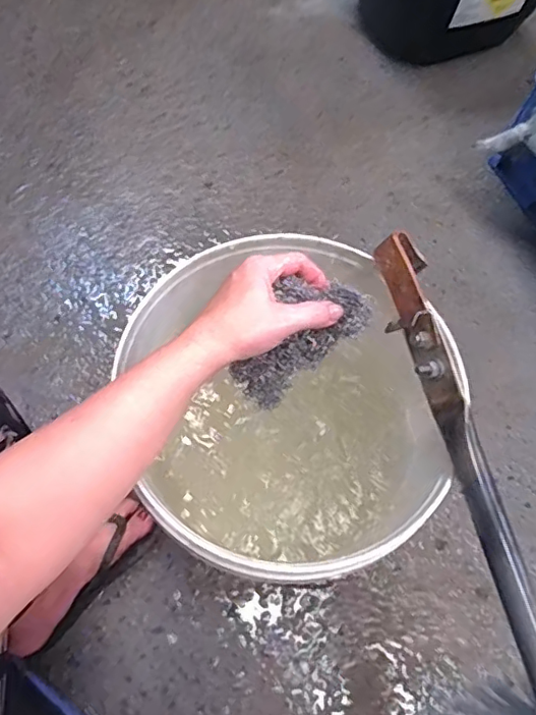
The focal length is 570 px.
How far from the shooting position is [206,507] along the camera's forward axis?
55.7 centimetres

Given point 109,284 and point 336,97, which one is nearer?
point 109,284

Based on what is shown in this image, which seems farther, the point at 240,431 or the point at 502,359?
the point at 502,359

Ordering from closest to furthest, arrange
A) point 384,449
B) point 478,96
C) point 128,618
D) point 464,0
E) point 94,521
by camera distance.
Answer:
point 94,521, point 384,449, point 128,618, point 464,0, point 478,96

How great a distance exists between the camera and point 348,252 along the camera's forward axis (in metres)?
0.56

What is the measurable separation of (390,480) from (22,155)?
34.42 inches

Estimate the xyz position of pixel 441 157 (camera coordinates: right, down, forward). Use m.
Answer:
(0.325, -0.378, 1.068)

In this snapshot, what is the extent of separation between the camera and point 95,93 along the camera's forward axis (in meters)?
1.09

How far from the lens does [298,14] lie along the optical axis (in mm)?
1246

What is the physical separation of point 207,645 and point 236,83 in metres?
1.00

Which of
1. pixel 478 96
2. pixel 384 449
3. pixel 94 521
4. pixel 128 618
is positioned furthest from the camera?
pixel 478 96

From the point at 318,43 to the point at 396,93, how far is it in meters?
0.22

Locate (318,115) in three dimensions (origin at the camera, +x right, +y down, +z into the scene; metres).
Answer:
(0.100, -0.483, 1.110)

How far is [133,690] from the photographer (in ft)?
2.30

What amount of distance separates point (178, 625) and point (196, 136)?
817mm

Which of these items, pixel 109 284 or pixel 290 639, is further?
pixel 109 284

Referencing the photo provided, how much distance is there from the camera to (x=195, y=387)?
400mm

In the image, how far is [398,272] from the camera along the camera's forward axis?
50.8cm

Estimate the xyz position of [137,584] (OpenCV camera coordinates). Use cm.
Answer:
(-16.8, 28.8, 74.1)

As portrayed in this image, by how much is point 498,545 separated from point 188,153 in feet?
2.77

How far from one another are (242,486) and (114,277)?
1.602 ft

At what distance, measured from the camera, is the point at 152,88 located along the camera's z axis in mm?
1115

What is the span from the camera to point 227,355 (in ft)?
1.31
